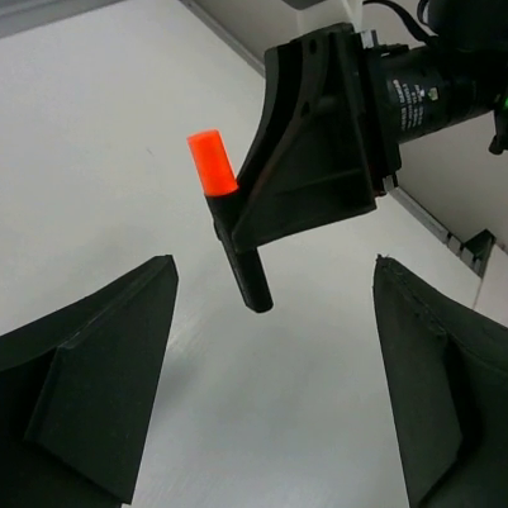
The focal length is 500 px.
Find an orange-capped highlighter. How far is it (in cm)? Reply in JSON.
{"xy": [215, 172], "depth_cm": 25.4}
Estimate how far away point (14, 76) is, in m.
0.560
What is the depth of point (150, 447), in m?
0.424
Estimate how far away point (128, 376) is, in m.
0.109
